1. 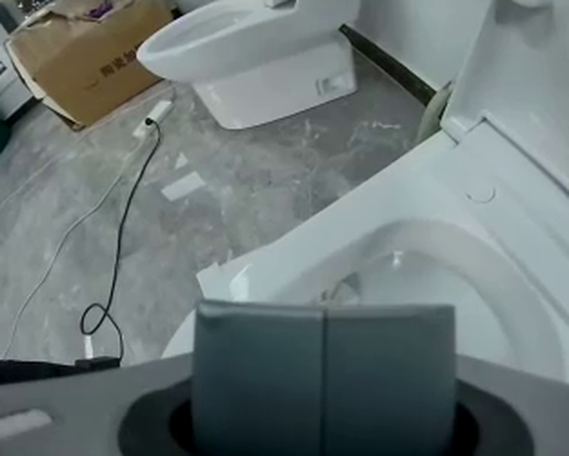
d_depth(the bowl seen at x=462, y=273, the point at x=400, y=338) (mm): 240
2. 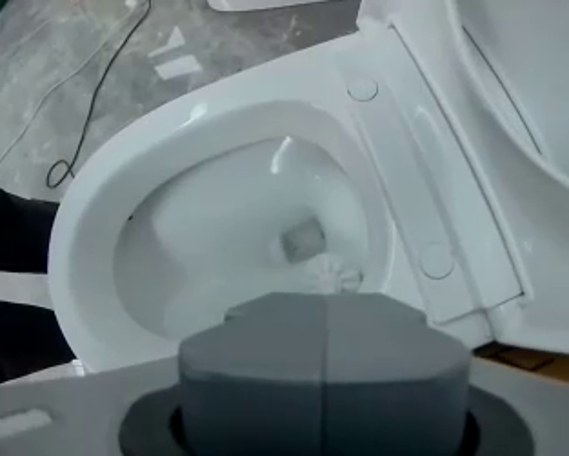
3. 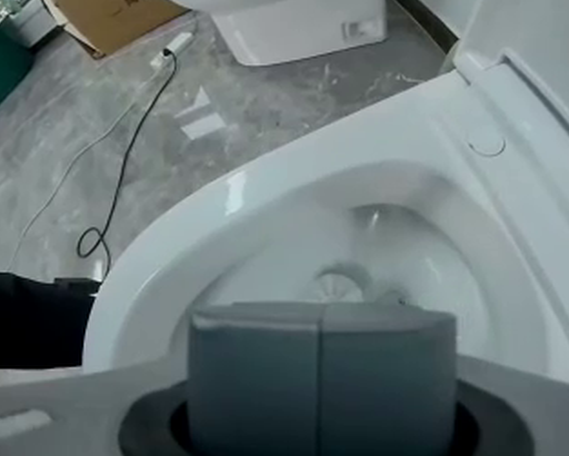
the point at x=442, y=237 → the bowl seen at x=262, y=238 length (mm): 204
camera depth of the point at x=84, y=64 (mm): 1408
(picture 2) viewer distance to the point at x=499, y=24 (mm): 144
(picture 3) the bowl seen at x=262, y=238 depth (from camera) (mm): 283
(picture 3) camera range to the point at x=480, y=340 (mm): 259
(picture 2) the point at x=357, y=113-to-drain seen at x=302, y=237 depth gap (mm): 291
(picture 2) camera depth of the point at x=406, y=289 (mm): 238
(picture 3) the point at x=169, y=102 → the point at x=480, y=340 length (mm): 1166
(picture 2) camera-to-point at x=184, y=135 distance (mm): 313
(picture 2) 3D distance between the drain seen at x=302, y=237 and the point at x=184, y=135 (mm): 314
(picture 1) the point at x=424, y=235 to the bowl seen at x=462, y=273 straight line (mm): 87
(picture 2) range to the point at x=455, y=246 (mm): 216
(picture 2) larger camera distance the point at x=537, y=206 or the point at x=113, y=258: point at x=113, y=258
